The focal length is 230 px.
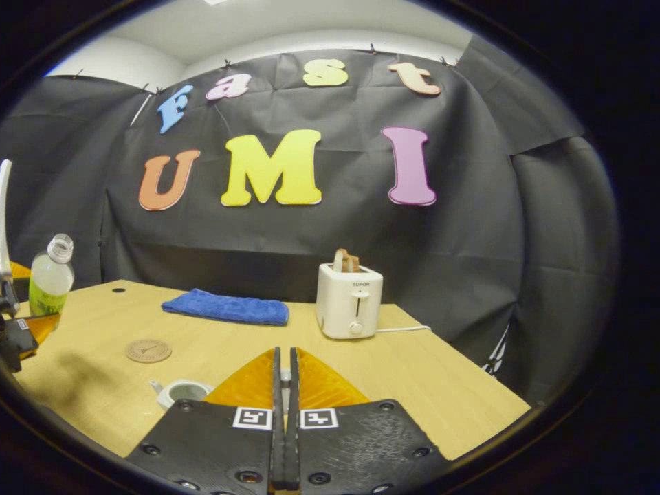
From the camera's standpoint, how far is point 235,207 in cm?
68.4

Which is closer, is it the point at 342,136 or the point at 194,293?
the point at 194,293

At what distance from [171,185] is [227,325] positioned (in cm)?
67.6

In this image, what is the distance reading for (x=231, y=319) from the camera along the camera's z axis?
1.585 feet

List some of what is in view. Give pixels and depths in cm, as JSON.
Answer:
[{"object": "teapot", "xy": [182, 392], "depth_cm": 14.9}]

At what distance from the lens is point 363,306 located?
44.7 cm

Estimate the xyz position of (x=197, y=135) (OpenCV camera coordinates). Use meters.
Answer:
(-0.530, -0.553, 0.685)

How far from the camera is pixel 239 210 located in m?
0.684

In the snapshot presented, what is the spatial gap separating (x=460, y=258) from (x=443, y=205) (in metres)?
0.200

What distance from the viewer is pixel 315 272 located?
68.1 cm

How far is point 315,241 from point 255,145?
45.6 cm

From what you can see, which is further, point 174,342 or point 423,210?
point 423,210

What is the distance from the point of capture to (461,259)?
2.076 ft

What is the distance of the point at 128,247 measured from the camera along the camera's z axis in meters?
0.658

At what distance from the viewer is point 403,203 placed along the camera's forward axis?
2.092ft

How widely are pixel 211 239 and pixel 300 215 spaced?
32.5 centimetres

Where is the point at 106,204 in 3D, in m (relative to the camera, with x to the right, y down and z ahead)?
(-1.058, -0.259, 0.614)

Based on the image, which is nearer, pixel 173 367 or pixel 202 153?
pixel 173 367
